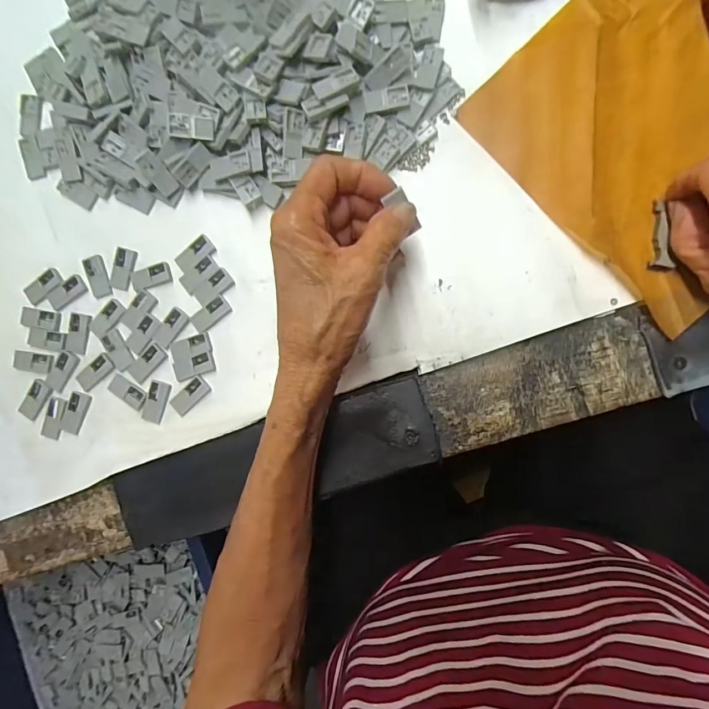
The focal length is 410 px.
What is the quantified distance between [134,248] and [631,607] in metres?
0.383

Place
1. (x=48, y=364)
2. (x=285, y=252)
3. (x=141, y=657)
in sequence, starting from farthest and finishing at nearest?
(x=141, y=657) > (x=48, y=364) > (x=285, y=252)

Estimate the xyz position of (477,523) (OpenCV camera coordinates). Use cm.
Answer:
(12.9, 17.7, 42.5)

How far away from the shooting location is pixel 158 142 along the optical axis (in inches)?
10.93

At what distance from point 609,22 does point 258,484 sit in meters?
0.352

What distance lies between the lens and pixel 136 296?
28.6 cm

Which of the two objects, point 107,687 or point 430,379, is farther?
point 107,687

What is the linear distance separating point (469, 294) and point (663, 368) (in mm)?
126

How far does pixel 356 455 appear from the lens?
0.259 m

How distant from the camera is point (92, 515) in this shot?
286mm

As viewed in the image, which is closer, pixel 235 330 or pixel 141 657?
pixel 235 330

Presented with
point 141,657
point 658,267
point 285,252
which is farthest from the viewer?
point 141,657

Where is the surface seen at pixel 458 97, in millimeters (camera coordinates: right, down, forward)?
(67, -166, 275)

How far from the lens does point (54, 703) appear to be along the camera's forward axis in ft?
1.523

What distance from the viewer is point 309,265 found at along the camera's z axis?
0.195 metres

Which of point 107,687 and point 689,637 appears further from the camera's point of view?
point 107,687

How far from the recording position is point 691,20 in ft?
0.877

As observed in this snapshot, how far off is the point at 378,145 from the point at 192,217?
135mm

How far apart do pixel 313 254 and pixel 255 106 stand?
0.138 meters

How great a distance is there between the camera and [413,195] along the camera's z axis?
27.3 cm

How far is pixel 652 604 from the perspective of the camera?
0.225 metres

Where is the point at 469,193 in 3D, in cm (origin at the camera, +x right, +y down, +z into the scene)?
(7.4, -10.3, 27.1)

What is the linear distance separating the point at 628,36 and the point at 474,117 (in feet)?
0.345
